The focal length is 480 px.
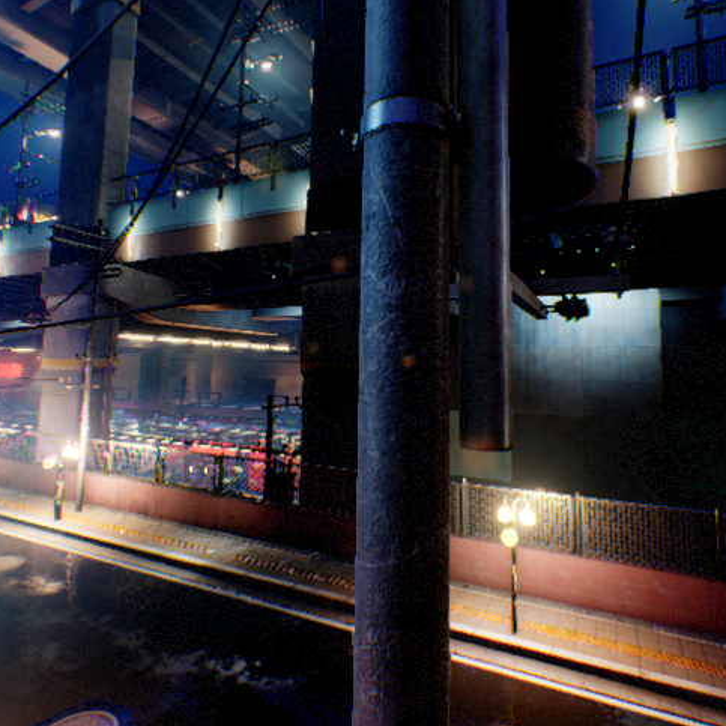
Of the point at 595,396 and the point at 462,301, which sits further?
the point at 595,396

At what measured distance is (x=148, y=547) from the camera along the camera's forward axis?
1365 centimetres

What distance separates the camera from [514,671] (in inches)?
341

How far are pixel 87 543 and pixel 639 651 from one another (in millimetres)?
13917

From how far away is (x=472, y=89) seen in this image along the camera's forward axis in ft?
3.68

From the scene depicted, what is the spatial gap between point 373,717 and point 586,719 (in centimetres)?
857

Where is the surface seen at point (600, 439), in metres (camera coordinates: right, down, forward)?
(9.96, 3.12, 20.18)

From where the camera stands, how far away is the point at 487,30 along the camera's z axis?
111 cm

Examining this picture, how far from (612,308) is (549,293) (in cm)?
1975

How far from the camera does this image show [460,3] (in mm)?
1160

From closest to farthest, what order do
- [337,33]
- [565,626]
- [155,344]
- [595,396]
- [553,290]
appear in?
[553,290] < [565,626] < [337,33] < [595,396] < [155,344]

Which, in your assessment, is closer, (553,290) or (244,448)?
(553,290)

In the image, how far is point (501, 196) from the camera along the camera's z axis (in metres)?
1.11

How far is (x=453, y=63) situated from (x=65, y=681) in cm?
1056

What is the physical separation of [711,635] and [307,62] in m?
32.9

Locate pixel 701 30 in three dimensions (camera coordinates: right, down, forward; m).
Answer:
(8.90, -8.74, 11.60)

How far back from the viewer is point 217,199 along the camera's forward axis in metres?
18.5

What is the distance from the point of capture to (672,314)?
20.8 m

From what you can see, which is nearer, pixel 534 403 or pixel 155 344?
pixel 534 403

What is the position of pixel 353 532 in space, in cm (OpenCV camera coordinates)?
(-21, 431, 1287)

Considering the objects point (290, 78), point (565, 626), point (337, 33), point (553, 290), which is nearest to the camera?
point (553, 290)

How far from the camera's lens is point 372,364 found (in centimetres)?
103

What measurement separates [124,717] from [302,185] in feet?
48.0
